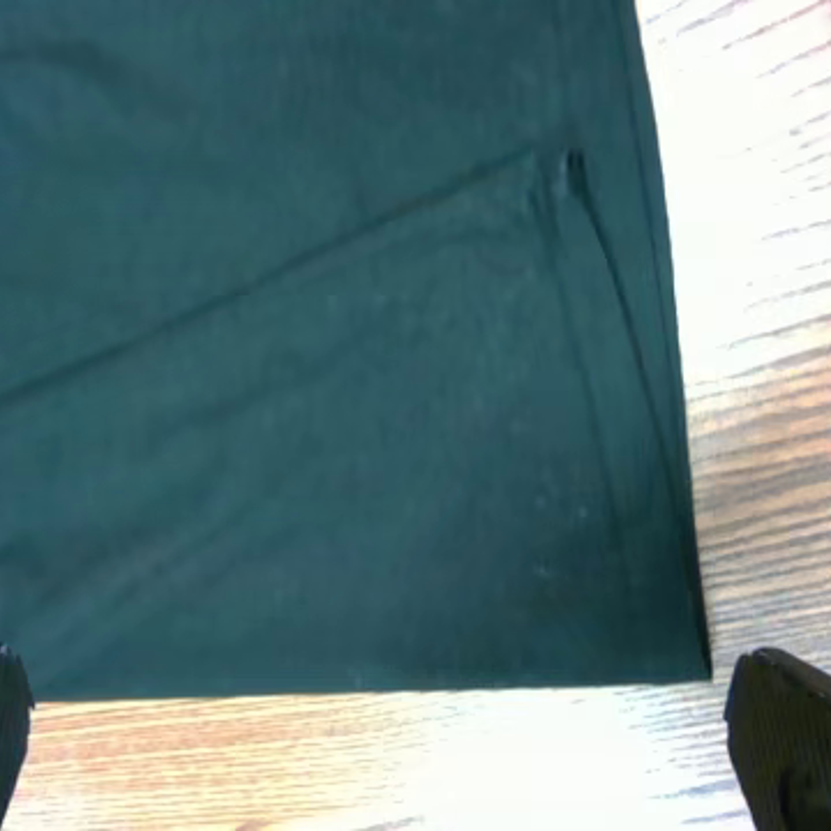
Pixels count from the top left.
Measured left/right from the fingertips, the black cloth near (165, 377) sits 8.5 cm to the left.
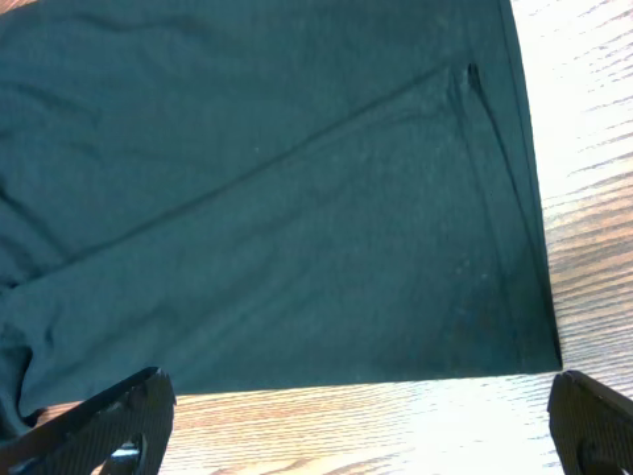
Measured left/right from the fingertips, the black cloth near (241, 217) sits 8.3 cm to the left.
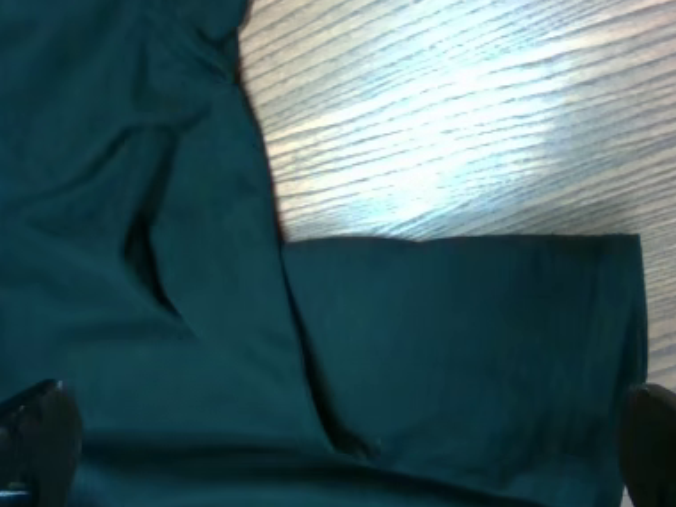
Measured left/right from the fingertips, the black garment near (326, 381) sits 1.4 cm to the left.
